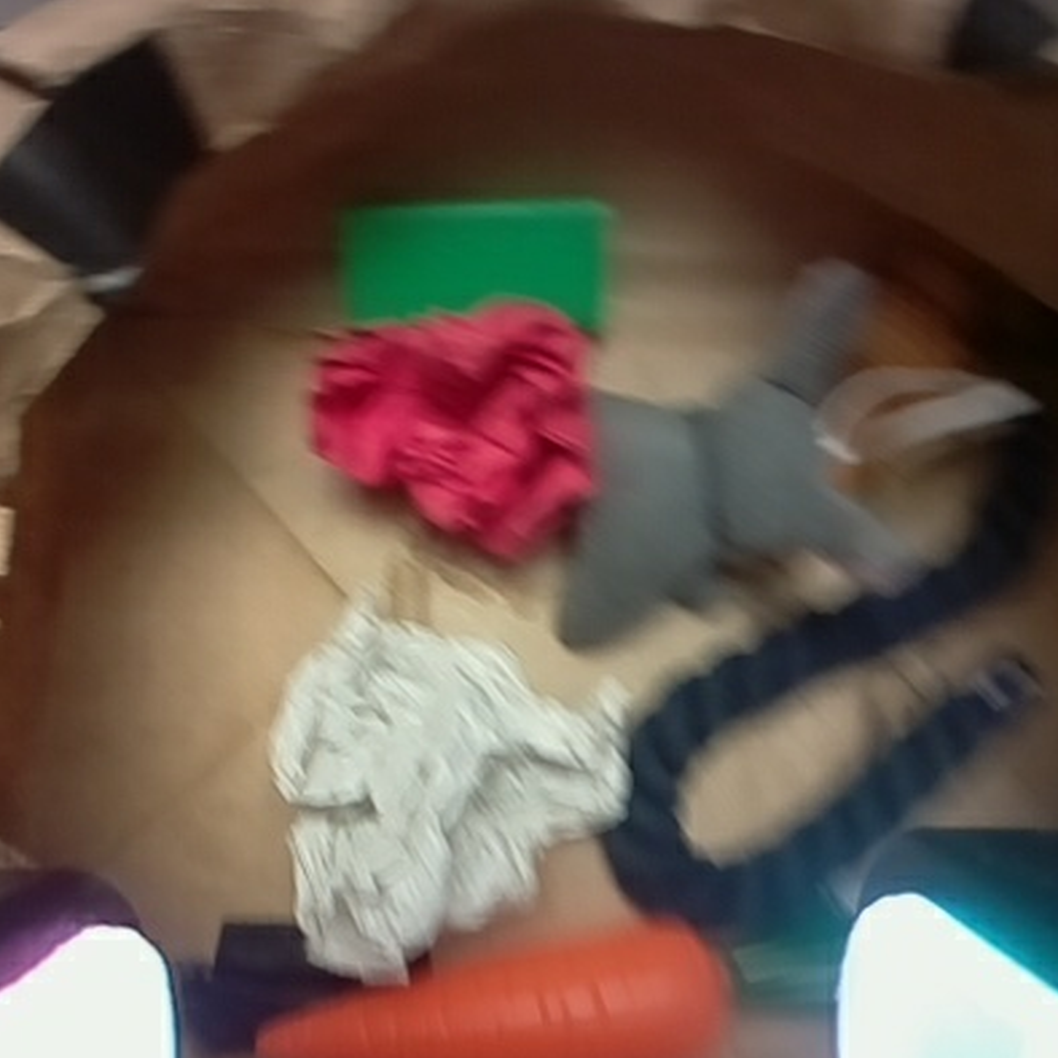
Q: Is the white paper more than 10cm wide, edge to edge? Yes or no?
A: no
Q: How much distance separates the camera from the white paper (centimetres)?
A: 17.8
